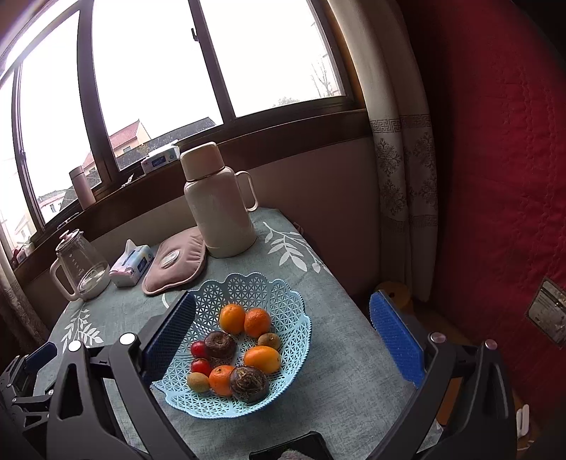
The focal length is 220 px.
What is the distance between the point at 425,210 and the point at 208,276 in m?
0.803

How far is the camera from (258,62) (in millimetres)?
660

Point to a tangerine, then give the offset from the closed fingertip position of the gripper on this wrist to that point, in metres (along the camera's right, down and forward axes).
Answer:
(221,380), offset (-0.066, 0.126, 0.062)

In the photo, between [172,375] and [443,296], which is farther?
[443,296]

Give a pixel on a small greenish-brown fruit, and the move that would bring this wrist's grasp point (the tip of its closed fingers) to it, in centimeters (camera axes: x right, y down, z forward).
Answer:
(270, 340), offset (-1.4, 9.5, 11.3)

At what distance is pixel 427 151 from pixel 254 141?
2.073ft

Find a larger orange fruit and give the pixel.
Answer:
[262, 359]

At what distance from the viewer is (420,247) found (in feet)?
2.623

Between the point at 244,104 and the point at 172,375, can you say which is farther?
the point at 244,104

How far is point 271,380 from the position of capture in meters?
0.207

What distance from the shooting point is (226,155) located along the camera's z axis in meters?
0.654

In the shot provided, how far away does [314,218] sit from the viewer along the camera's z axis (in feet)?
2.730

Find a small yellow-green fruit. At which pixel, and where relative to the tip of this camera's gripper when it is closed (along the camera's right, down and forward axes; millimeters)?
[198, 382], offset (-95, 136, 64)

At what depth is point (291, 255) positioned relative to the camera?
408 mm

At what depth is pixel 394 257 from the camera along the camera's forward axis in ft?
2.969

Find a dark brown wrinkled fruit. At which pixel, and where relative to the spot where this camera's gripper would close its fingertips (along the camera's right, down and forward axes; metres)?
(220, 343), offset (-0.078, 0.107, 0.117)

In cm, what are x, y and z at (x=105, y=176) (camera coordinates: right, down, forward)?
(-71.6, -22.8, 65.3)

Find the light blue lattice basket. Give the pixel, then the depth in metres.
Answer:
(248, 287), 0.317 metres

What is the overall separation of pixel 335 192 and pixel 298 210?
16.6cm

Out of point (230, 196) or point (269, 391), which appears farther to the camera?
point (230, 196)

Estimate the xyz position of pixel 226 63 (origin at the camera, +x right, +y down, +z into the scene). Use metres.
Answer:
(-0.205, -0.645, 0.628)

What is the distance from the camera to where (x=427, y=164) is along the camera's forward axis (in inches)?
25.80

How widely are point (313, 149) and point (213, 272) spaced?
54.5 cm
